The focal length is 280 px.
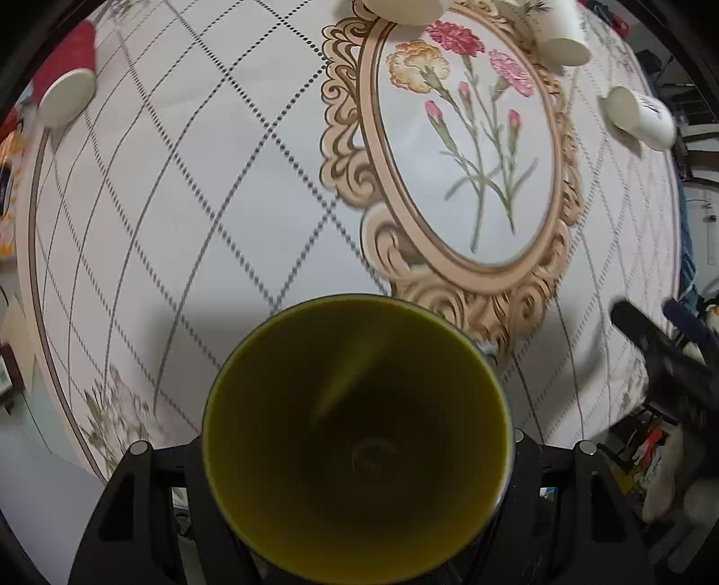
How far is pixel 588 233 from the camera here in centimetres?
17.7

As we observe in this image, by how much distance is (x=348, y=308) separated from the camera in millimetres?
73

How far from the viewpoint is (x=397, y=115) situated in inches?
5.76

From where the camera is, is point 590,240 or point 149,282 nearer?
point 149,282

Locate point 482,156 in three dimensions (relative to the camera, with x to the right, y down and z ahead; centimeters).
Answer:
(8.3, -10.2, 15.7)

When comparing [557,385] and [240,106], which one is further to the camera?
[557,385]

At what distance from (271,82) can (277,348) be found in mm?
174

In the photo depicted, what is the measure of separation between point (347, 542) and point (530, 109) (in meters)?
0.289

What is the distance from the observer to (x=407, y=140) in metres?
0.150

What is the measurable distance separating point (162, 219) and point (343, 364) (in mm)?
156

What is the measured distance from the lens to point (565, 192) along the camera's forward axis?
0.169 m

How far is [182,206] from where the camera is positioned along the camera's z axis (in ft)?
0.466

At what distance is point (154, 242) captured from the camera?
144mm

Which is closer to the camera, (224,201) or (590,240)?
(224,201)

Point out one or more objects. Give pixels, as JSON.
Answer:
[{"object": "olive-green cup", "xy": [357, 431]}]

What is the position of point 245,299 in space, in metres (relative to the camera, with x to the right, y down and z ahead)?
(-0.071, -0.003, 0.159)

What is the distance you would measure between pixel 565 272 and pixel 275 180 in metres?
0.228

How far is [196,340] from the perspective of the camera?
0.160 metres
